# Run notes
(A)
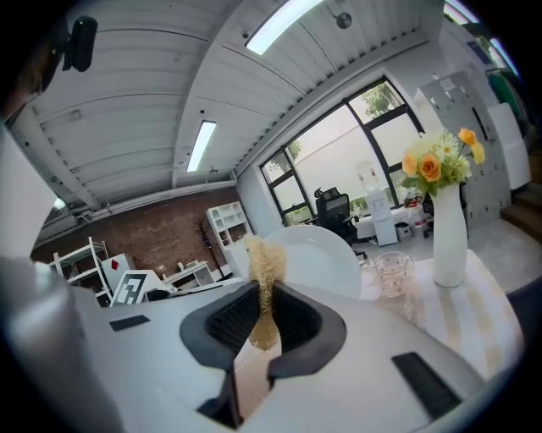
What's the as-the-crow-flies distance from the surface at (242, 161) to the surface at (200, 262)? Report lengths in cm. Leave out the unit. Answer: 287
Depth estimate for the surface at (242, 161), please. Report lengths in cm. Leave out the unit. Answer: 341
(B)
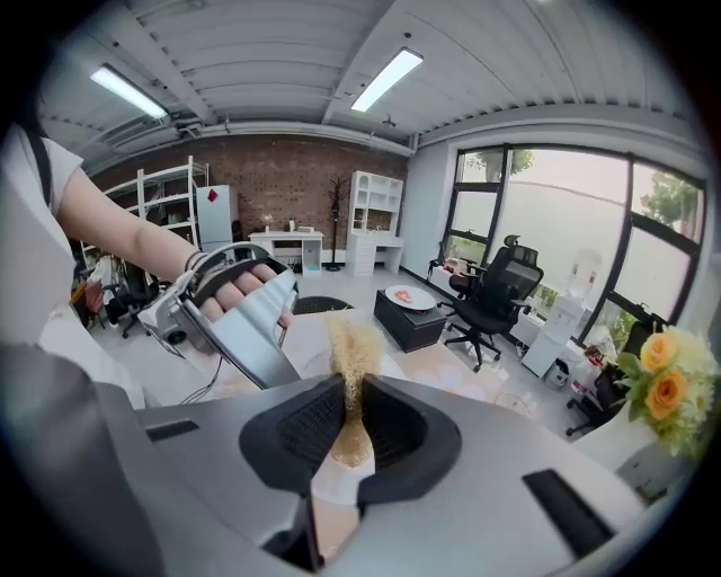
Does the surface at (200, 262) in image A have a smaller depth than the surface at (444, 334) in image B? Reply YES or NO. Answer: NO
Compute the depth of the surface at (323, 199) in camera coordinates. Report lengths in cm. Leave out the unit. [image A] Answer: 206
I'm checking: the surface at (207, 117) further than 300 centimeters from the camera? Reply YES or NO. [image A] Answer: NO
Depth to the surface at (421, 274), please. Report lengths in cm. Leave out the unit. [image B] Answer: 319
